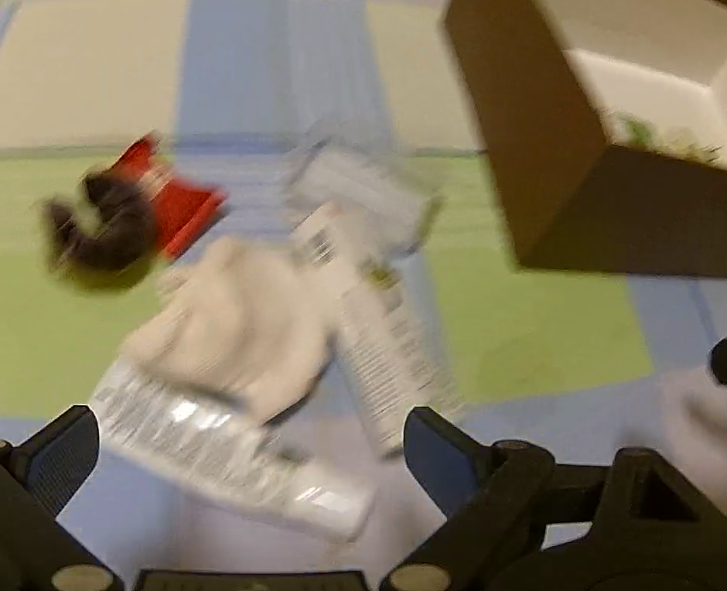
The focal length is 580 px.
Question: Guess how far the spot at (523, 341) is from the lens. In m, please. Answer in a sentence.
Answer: The spot at (523, 341) is at a depth of 0.329 meters.

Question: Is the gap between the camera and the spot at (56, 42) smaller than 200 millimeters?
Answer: no

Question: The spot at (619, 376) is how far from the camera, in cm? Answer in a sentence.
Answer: Looking through the camera, the spot at (619, 376) is about 33.4 centimeters away.

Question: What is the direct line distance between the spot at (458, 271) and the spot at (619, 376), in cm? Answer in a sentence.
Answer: The segment joining the spot at (458, 271) and the spot at (619, 376) has a length of 12.4 centimeters.

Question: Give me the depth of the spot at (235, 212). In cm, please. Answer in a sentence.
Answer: The distance between the lens and the spot at (235, 212) is 32.4 centimeters.

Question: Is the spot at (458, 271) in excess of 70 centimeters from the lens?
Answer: no

